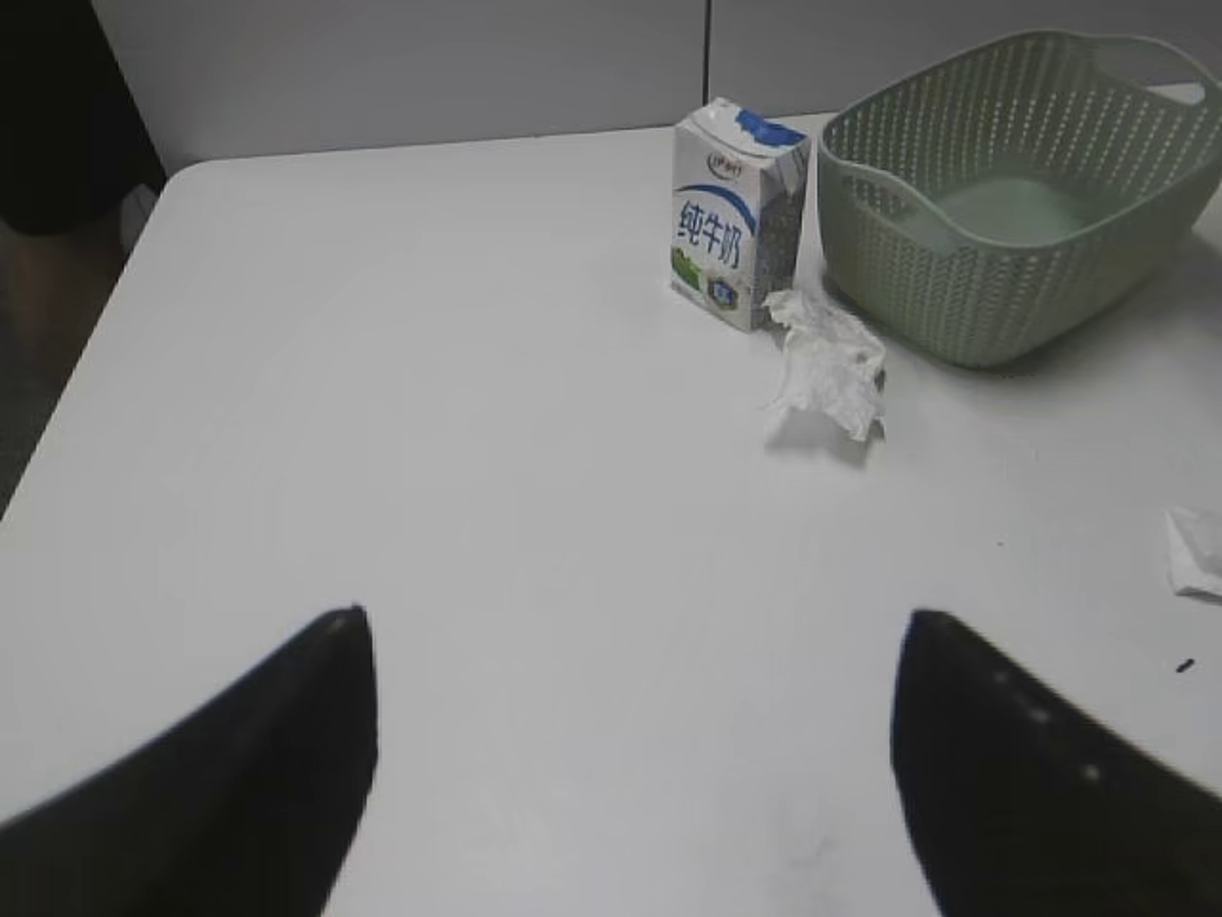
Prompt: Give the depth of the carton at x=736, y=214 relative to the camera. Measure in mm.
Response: 495 mm

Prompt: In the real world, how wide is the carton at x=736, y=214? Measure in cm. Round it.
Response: 7 cm

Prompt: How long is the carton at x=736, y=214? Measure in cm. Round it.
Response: 11 cm

